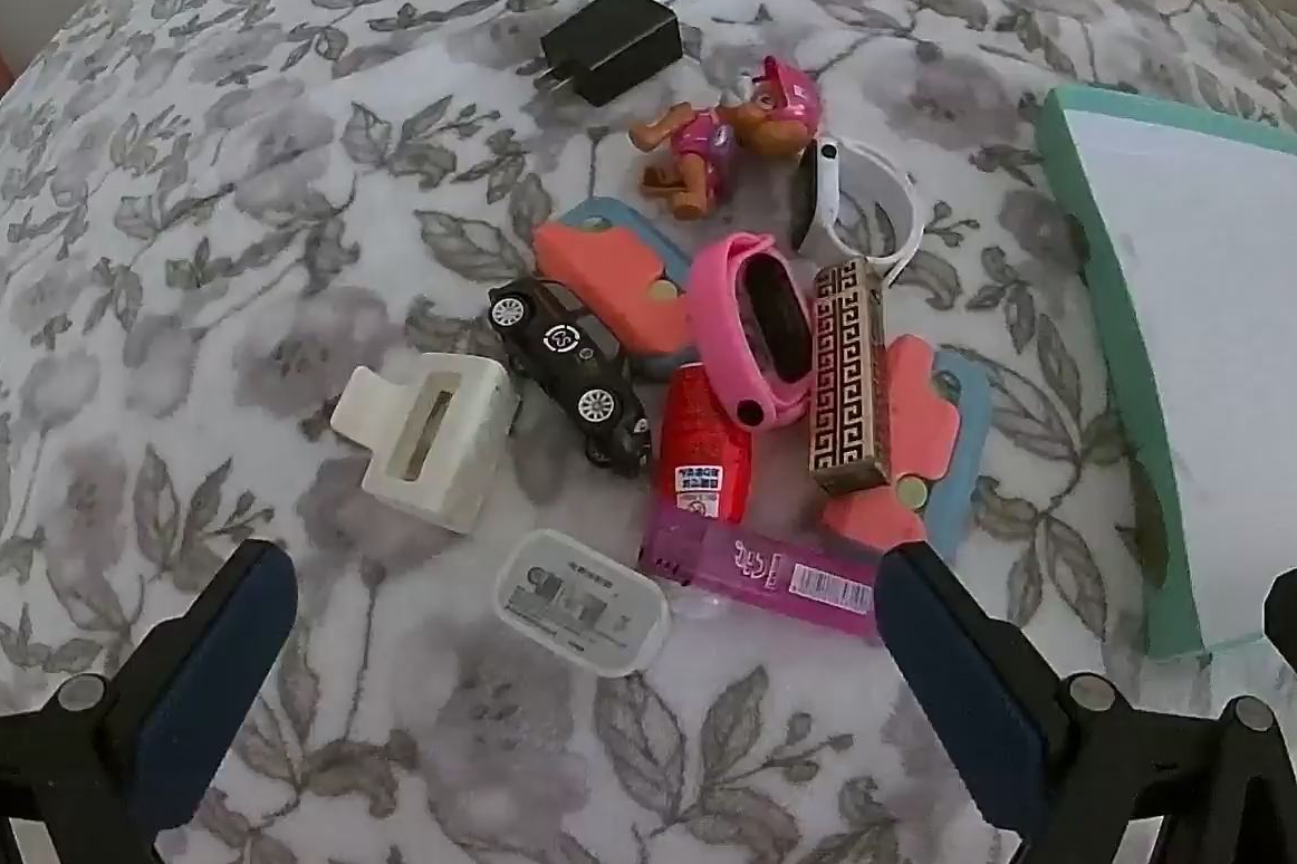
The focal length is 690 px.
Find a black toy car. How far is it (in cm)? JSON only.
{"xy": [573, 371], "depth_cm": 20.2}
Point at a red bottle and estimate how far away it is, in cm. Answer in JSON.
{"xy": [701, 438], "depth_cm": 19.9}
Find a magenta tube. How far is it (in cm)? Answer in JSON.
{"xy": [779, 572], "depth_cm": 17.4}
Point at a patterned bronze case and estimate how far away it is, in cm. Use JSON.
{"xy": [852, 387], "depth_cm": 18.6}
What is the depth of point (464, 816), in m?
0.17
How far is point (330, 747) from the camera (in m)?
0.18
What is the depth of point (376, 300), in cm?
26.3
